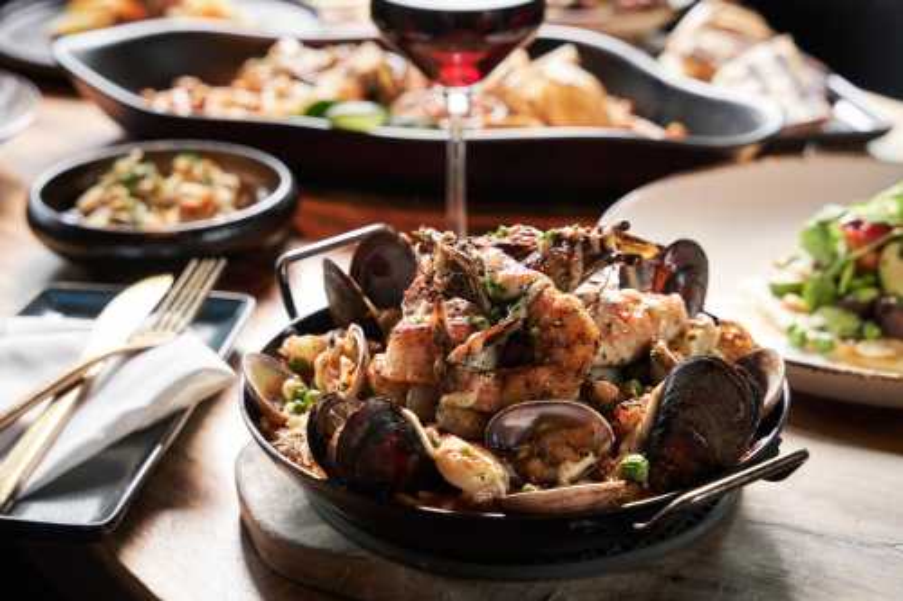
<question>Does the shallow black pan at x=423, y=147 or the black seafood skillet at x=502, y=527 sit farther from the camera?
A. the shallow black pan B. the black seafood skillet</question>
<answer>A.</answer>
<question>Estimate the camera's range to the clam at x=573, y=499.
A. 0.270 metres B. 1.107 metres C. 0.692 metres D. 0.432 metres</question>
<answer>C.</answer>
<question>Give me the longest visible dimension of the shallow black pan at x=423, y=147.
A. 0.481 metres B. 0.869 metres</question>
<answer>A.</answer>
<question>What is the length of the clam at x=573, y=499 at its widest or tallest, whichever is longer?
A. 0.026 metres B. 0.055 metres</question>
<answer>B.</answer>
